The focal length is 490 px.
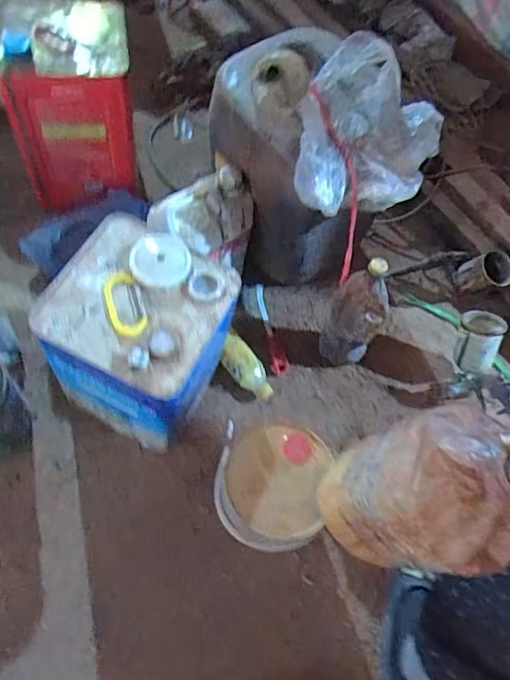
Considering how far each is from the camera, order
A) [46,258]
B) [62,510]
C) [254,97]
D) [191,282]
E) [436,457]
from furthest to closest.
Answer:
[46,258] → [62,510] → [254,97] → [191,282] → [436,457]

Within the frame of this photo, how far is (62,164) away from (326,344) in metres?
0.687

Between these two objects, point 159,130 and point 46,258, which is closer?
point 46,258

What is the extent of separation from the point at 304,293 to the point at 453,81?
2.554 ft

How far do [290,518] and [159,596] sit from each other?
30.8cm

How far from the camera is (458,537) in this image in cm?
46.4

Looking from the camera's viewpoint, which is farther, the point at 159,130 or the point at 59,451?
the point at 159,130

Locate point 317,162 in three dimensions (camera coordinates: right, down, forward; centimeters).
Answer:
(9.9, -28.0, 77.9)

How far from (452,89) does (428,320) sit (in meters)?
0.714

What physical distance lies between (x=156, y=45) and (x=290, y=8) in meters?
0.524

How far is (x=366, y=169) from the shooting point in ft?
2.656

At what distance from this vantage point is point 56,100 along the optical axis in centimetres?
88.6

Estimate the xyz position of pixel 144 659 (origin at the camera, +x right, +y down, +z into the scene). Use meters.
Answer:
(-0.179, 0.518, 0.800)

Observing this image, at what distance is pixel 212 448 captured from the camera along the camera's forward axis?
0.956 meters

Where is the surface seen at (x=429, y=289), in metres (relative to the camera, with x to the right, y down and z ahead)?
(0.396, -0.116, 1.131)

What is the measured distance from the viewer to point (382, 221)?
3.824 ft

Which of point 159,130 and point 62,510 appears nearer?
point 62,510

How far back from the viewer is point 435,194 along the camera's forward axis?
114.3 centimetres

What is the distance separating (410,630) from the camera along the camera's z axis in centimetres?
79.4

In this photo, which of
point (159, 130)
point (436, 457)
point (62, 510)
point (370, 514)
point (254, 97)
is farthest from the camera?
point (159, 130)

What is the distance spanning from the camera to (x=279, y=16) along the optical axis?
4.890ft

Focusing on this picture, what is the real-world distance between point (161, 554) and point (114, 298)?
1.571 feet

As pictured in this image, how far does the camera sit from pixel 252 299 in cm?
108.8
